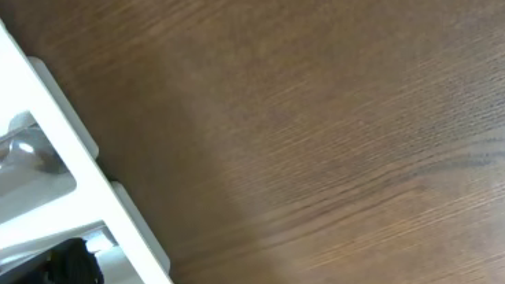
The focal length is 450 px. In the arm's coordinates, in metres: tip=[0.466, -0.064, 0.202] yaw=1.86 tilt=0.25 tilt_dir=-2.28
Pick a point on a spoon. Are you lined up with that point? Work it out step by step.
Spoon: at (22, 150)
Going straight down, the gripper lands at: (351, 83)
Error right in the image: about -0.253 m
Error up in the image: about -0.059 m
Image right, in the arm's axes = (cos(yaw), sin(yaw)) = (cos(1.86), sin(1.86)) = (-0.285, 0.958)
Image up, in the arm's axes = (-sin(yaw), cos(yaw)) = (-0.958, -0.285)
Move = error right * image right + error up * image up = -0.253 * (-0.285, 0.958) + (-0.059) * (-0.958, -0.285) = (0.129, -0.226) m
Target = tip + move = (0.466, -0.064) + (0.129, -0.226) = (0.595, -0.290) m
Distance to move = sqrt(0.129^2 + (-0.226)^2) = 0.260 m
Lined up (within 0.02 m)? 0.260 >= 0.02, so no
